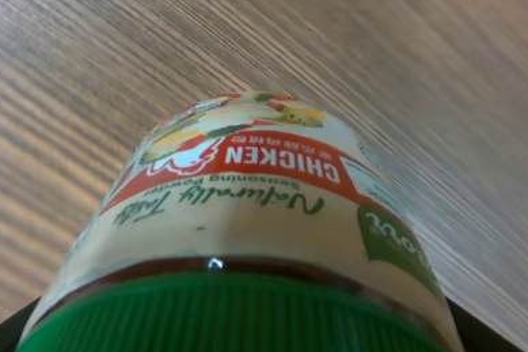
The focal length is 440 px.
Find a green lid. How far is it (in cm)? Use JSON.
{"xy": [202, 332], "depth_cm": 4.9}
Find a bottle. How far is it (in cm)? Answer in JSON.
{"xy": [247, 284], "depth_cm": 5.3}
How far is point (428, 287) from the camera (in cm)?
6.6
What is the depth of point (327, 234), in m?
0.06
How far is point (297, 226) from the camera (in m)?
0.06
